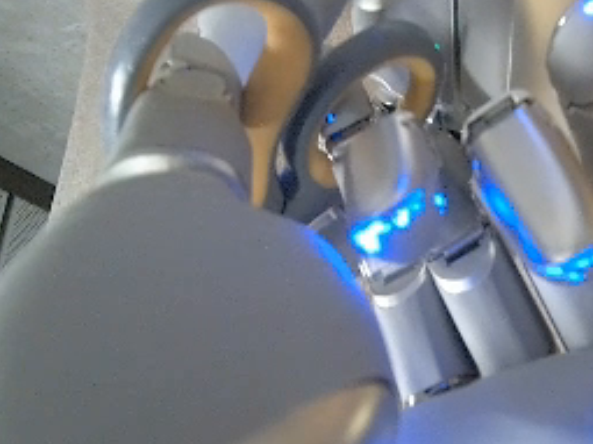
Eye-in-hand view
Question: please estimate depth for the surface at 49,122
A: 1.54 m B: 0.89 m C: 0.51 m
Answer: A: 1.54 m

Question: Can you tell how far the surface at 36,59 is from the camera?
A: 1.33 m B: 2.37 m
Answer: A: 1.33 m

Question: Quick one: depth of the surface at 56,140?
A: 0.76 m B: 3.45 m C: 1.62 m D: 0.36 m
Answer: C: 1.62 m

